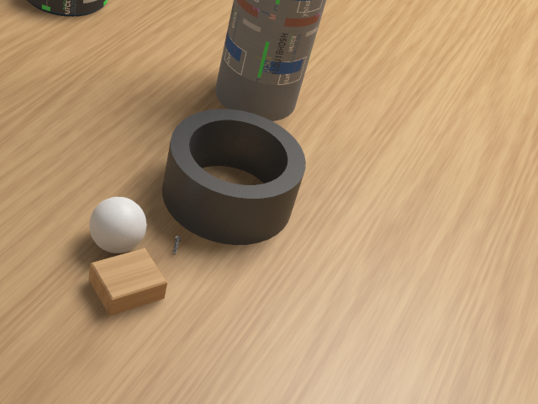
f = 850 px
farthest of point (254,167) and the block @ (127,281) ... Point (254,167)
farthest of point (216,33) and the ball @ (118,225) ... Point (216,33)
farthest of point (272,257) and point (250,401) ... Point (272,257)
distance between point (272,257) and the ball @ (118,225) ... 12.3 centimetres
depth at point (154,278) ... 57.2 centimetres
